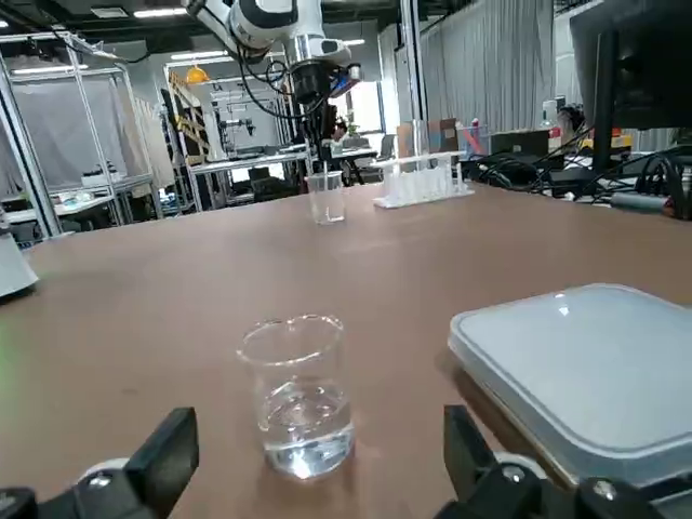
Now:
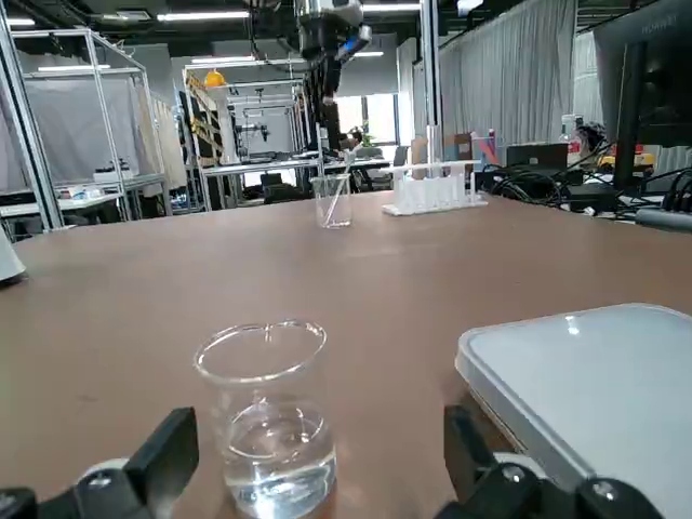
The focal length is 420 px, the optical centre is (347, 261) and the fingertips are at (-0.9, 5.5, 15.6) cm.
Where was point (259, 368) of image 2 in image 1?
[287, 354]
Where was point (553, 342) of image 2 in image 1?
[535, 320]
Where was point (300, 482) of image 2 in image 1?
[327, 444]
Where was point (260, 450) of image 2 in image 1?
[291, 421]
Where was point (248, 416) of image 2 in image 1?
[278, 395]
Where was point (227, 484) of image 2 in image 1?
[266, 449]
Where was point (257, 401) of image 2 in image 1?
[286, 382]
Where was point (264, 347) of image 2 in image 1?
[289, 337]
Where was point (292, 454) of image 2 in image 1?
[317, 423]
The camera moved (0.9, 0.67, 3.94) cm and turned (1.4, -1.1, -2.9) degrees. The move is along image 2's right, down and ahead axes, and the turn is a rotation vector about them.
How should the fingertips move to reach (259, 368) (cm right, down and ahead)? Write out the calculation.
Match in image 1: (287, 354)
Lens distortion: small
Without the rotation = (287, 354) rotated by (-1.4, 1.1, 2.9) degrees = (290, 362)
Disparity in x = 290 - 259 = 31 px
Pixels from centre = 290 - 347 = -57 px
Depth = (focal length * move right - pixels from centre * move ahead) / disparity = (420 * 0.9 - (-57) * 3.94) / 31 = (378 - (-224.58)) / 31 = 602.58 / 31 = 19.4 cm
Right of the camera = (x - centre x) * depth / focal length = (259 - 347) * 19.4 / 420 = -4.1 cm
Down from the camera = (y - centre y) * depth / focal length = (368 - 261) * 19.4 / 420 = 4.9 cm
From the fingertips = (right, down, depth) - fingertips = (-4.1, 4.9, 19.4) - (-0.9, 5.5, 15.6) = (-3.2, -0.6, 3.8) cm
Would closing now pinch that exact spot? no
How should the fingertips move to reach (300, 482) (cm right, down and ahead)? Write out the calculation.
Match in image 1: (327, 444)
Lens distortion: small
Without the rotation = (327, 444) rotated by (-1.4, 1.1, 2.9) degrees = (325, 455)
Disparity in y = 455 - 482 = -27 px
Pixels from centre = 455 - 261 = 194 px
Depth = (focal length * move down - pixels from centre * move ahead) / disparity = (420 * 0.67 - 194 * 3.94) / (-27) = (281.4 - 764.36) / (-27) = -482.96 / (-27) = 17.9 cm
Right of the camera = (x - centre x) * depth / focal length = (300 - 347) * 17.9 / 420 = -2.0 cm
Down from the camera = (y - centre y) * depth / focal length = (482 - 261) * 17.9 / 420 = 9.4 cm
From the fingertips = (right, down, depth) - fingertips = (-2.0, 9.4, 17.9) - (-0.9, 5.5, 15.6) = (-1.1, 3.9, 2.3) cm
Would closing now pinch that exact spot? no
